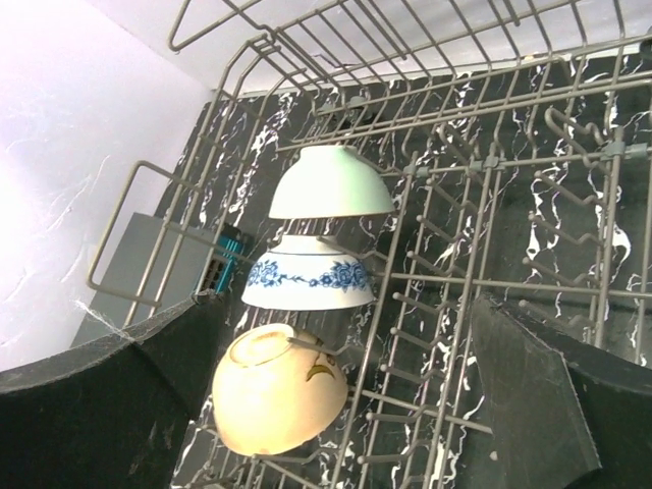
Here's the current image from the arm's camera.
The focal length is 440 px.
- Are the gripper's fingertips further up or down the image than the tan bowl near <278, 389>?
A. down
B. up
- B
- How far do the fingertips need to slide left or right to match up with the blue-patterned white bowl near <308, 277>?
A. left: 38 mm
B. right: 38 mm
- A
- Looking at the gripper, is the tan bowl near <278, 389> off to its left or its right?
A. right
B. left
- B
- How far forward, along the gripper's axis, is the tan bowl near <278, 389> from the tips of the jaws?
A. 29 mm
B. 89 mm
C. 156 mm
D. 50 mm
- D
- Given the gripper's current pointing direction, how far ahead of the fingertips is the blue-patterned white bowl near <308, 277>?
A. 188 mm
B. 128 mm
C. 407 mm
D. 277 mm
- B
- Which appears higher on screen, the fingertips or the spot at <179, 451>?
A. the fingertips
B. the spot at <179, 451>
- A
